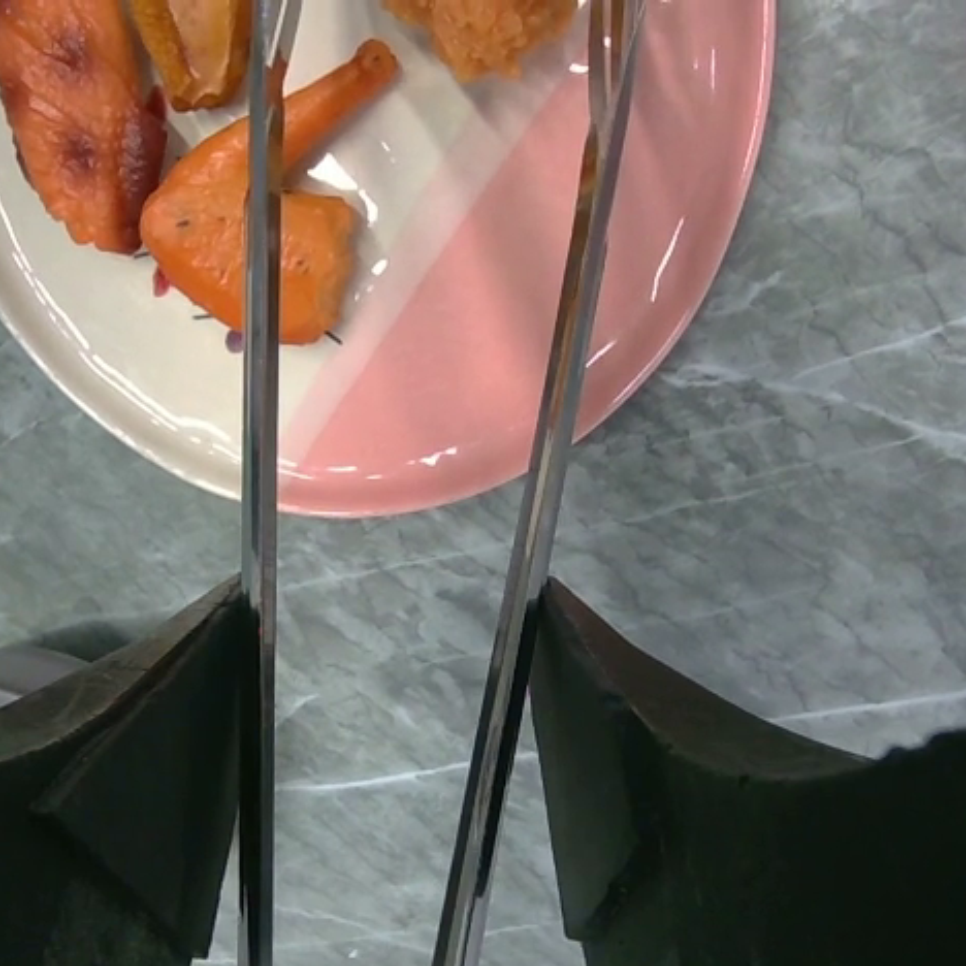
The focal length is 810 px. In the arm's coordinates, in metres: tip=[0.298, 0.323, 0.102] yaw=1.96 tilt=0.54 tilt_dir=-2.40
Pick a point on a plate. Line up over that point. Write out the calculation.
Plate: at (403, 413)
Spot straight below the gripper: (463, 457)
Error right in the picture ≈ -0.017 m
Error up in the picture ≈ 0.010 m
Picture right, in the arm's axes = (cos(yaw), sin(yaw)) = (cos(1.96), sin(1.96)) = (-0.379, 0.925)
Picture up, in the arm's axes = (-sin(yaw), cos(yaw)) = (-0.925, -0.379)
Move = error right × picture right + error up × picture up = -0.017 × (-0.379, 0.925) + 0.010 × (-0.925, -0.379) = (-0.003, -0.020) m
Goal = tip + move = (0.298, 0.323) + (-0.003, -0.020) = (0.295, 0.303) m
Distance to move = √((-0.003)² + (-0.020)²) = 0.02022 m
Lined up already (within 0.02 m)? 0.02022 ≥ 0.02, so no
